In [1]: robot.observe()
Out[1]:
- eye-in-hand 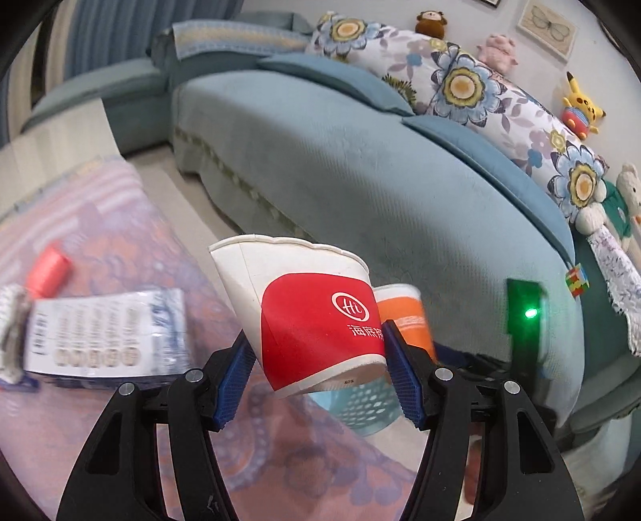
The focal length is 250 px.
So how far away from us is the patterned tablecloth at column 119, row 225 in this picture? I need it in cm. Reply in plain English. The distance from the camera to the patterned tablecloth at column 119, row 225 is 18.0 centimeters.
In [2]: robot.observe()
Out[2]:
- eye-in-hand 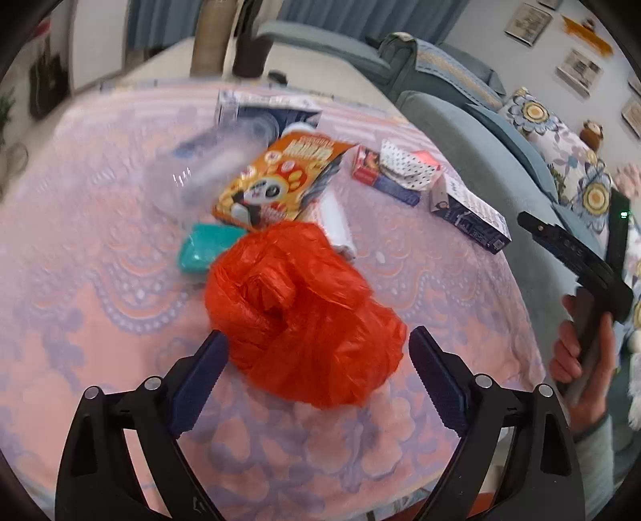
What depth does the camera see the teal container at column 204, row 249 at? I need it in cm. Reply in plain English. The camera sees the teal container at column 204, row 249 at a depth of 13.6 centimeters.
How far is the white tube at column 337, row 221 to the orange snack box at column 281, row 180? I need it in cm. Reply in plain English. The vector from the white tube at column 337, row 221 to the orange snack box at column 281, row 180 has a length of 5.3 centimeters.
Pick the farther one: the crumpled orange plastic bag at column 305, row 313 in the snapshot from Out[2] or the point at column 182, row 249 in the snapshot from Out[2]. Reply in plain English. Between the crumpled orange plastic bag at column 305, row 313 in the snapshot from Out[2] and the point at column 182, row 249 in the snapshot from Out[2], the one lying at greater depth is the point at column 182, row 249 in the snapshot from Out[2].
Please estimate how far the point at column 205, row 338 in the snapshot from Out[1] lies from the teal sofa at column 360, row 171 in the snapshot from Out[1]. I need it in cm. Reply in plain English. As the crow flies, the point at column 205, row 338 in the snapshot from Out[1] to the teal sofa at column 360, row 171 in the snapshot from Out[1] is 35.2 centimeters.
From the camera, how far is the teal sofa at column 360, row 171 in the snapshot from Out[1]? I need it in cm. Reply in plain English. The teal sofa at column 360, row 171 in the snapshot from Out[1] appears at a camera distance of 39.4 centimeters.
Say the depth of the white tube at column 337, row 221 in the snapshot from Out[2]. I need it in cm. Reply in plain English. Relative to the camera, the white tube at column 337, row 221 in the snapshot from Out[2] sits at a depth of 15.8 centimeters.
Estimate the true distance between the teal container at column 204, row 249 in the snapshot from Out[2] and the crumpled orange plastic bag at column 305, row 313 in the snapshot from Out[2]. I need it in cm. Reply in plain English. The distance from the teal container at column 204, row 249 in the snapshot from Out[2] to the crumpled orange plastic bag at column 305, row 313 in the snapshot from Out[2] is 7.7 centimeters.
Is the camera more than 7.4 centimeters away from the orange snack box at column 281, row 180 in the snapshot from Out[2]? yes
